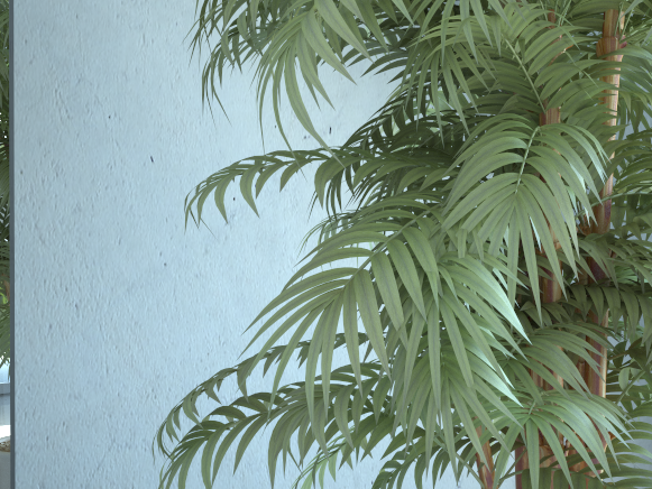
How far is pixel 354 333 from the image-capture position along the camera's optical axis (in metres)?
0.88

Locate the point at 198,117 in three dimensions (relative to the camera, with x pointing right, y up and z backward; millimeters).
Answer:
(-279, 278, -2155)

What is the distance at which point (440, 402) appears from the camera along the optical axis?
2.89ft

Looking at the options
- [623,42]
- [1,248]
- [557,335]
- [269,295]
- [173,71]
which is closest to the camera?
[557,335]

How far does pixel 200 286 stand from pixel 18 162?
1.55ft

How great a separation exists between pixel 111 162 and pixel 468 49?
1.15 meters

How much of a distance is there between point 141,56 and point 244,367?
1.06 m

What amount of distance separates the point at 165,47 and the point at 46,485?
923 mm

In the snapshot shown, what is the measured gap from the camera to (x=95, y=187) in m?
2.04

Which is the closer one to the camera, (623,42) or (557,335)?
(557,335)

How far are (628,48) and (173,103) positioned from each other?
3.74 feet

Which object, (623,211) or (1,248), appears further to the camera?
(1,248)

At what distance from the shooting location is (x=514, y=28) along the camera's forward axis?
3.39ft

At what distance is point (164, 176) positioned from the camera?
6.95 ft

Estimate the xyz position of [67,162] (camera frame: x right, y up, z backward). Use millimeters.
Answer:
(-520, 167, -2001)

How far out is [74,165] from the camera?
79.1 inches

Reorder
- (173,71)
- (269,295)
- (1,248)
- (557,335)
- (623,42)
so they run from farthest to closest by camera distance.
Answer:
(269,295) → (173,71) → (1,248) → (623,42) → (557,335)

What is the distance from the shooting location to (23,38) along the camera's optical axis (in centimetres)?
194

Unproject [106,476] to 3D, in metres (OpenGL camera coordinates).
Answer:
(-0.45, -0.47, -2.07)

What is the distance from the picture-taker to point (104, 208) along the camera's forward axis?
2047mm

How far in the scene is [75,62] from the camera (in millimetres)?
2000

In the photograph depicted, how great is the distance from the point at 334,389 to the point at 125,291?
42.4 inches

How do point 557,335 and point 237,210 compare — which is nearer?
point 557,335
